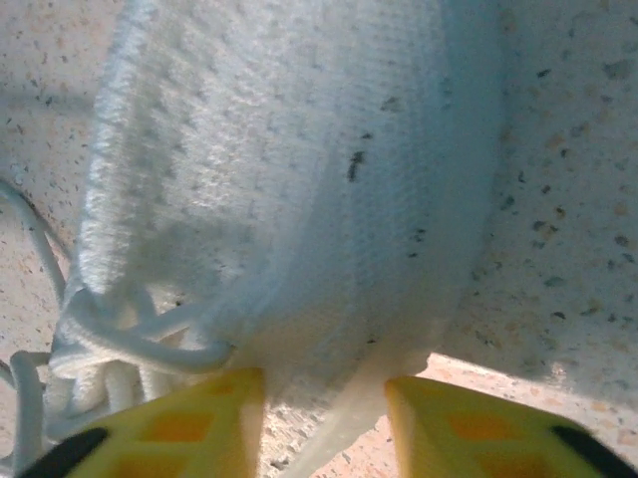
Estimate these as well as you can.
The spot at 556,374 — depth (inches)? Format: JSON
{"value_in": 3.6}

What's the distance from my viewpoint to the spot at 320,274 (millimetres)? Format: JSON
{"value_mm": 82}

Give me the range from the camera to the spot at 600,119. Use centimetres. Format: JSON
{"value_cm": 7.4}

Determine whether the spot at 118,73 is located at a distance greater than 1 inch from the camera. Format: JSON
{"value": true}

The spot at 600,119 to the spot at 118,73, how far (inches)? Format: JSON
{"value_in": 3.9}

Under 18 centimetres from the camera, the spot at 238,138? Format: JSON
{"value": true}

